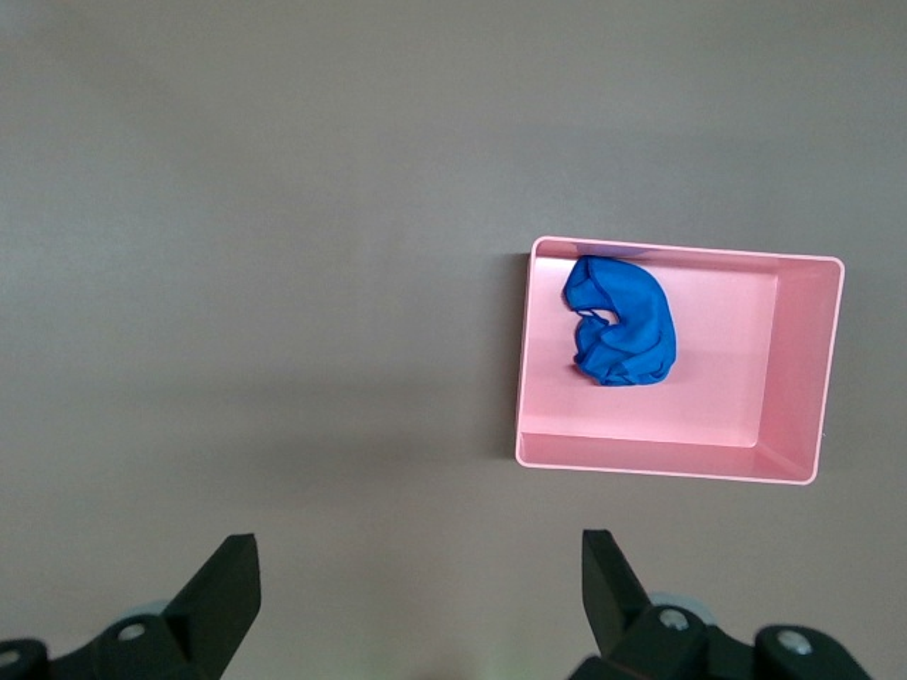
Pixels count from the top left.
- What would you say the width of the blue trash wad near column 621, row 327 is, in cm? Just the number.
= 10.7
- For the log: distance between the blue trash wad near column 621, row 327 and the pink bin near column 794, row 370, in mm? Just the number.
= 201
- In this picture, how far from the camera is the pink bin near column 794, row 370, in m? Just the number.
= 0.623
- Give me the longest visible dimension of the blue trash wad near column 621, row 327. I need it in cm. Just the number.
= 14.9
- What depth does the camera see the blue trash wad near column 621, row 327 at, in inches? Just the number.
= 25.3
